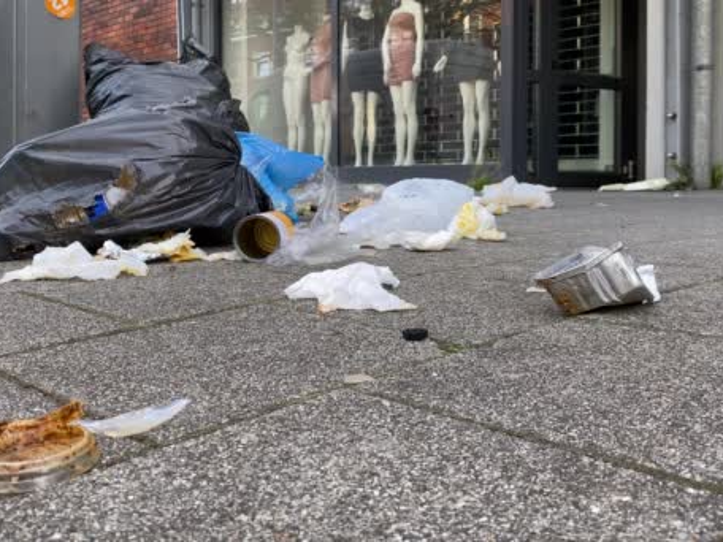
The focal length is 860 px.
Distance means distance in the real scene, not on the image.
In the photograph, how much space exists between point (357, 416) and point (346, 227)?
2553mm

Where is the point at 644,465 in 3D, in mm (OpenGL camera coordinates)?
(394, -270, -1194)

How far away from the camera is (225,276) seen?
9.89ft

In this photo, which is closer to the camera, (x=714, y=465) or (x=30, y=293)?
(x=714, y=465)

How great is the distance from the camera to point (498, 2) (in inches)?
310

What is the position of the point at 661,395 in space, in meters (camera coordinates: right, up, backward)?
(0.53, -0.22, -1.51)

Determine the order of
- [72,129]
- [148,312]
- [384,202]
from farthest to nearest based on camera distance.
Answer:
[384,202], [72,129], [148,312]

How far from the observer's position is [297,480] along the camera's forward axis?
116 centimetres

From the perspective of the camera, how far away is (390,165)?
880 centimetres

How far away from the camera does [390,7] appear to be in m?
8.82

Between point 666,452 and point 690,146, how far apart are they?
23.2 ft

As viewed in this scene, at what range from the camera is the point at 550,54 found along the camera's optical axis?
807 cm

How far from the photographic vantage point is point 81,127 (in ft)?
11.3

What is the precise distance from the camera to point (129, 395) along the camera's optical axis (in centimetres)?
157

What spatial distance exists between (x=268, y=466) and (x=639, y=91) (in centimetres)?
849

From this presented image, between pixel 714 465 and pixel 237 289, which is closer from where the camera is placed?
pixel 714 465

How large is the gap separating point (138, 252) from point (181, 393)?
1.80 metres

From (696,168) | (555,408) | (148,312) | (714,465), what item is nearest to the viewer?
(714,465)

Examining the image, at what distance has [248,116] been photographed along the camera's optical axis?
412 inches

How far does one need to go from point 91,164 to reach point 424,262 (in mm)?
1350

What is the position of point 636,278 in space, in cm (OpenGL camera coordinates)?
(71, -2, -223)

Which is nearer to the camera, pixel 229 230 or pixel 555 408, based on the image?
pixel 555 408

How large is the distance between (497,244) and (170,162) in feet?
4.93
